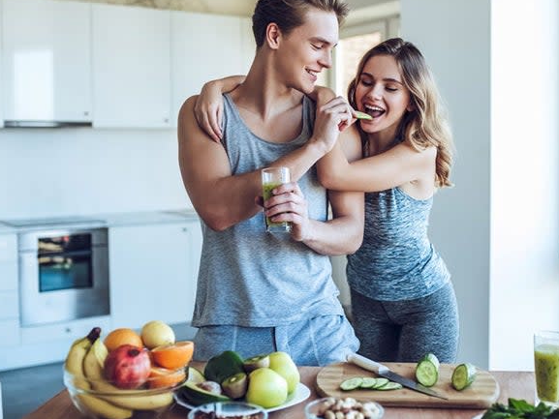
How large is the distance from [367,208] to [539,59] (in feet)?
5.80

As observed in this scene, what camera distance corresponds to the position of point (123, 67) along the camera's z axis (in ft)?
18.2

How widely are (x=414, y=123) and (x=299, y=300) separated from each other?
2.57 ft

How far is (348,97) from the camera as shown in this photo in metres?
2.42

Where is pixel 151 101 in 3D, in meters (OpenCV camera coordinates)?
(-0.98, -0.83, 5.72)

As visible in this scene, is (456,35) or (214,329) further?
(456,35)

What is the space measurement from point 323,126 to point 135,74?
408 centimetres

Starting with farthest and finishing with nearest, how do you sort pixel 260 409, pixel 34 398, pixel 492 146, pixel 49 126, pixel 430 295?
pixel 49 126 → pixel 34 398 → pixel 492 146 → pixel 430 295 → pixel 260 409

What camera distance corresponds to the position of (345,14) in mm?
1837

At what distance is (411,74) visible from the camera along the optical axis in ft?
7.32

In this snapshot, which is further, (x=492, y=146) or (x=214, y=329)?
(x=492, y=146)

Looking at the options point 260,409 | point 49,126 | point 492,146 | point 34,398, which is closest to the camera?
point 260,409

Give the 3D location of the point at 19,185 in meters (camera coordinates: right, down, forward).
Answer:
(-1.93, -0.18, 5.58)

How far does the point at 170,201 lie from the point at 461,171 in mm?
3231

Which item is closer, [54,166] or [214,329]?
[214,329]

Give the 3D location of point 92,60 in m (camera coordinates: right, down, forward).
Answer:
(-1.36, -1.09, 5.43)

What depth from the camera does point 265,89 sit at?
6.16 feet

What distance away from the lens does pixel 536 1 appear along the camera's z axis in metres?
3.52

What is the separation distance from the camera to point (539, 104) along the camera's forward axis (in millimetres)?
3562

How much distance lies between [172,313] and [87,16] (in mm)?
2264

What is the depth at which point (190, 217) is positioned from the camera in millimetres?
5704

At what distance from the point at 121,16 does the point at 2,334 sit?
7.92 feet

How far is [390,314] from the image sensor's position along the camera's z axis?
7.70 feet
